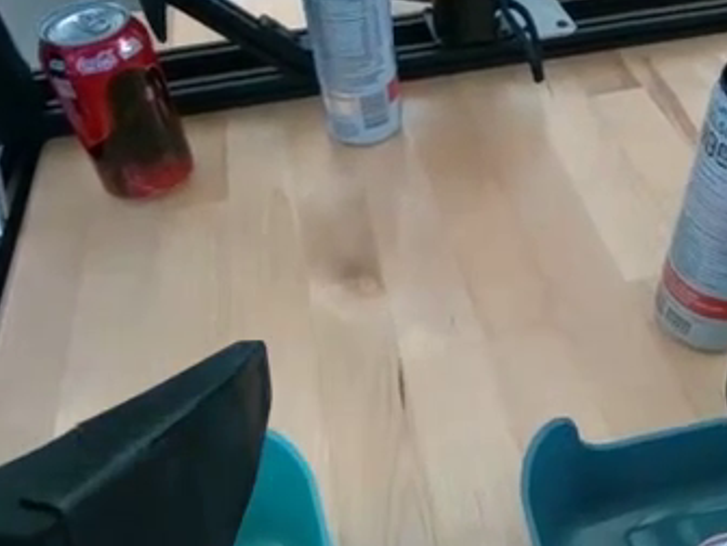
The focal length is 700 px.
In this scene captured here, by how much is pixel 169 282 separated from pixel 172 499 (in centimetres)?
39.7

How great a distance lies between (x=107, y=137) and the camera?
472 millimetres

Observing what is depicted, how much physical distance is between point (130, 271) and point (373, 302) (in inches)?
6.40

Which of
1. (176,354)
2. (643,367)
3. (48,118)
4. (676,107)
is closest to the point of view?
(643,367)

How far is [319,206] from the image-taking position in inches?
19.35

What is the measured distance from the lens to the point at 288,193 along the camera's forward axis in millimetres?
504

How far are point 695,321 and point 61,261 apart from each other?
39.9cm

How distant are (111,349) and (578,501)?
0.911ft

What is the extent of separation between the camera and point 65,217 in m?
0.517

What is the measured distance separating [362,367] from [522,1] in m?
0.386

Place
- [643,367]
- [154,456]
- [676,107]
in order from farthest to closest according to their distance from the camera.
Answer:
1. [676,107]
2. [643,367]
3. [154,456]

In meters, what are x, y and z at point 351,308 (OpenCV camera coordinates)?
(-0.006, 0.021, 0.427)

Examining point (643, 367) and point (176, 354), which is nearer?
point (643, 367)

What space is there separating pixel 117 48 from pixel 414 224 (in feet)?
0.690

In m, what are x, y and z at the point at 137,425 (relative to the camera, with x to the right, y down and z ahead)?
(-0.024, 0.016, 0.078)

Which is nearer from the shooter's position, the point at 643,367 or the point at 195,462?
the point at 195,462

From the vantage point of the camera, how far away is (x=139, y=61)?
448 mm

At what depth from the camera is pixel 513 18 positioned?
57.8cm

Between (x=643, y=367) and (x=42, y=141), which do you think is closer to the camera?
(x=643, y=367)

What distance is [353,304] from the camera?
1.407ft

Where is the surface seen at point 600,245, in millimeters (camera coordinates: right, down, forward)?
(153, -17, 435)

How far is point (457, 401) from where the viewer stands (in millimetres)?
374

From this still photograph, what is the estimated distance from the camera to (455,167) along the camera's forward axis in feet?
1.645
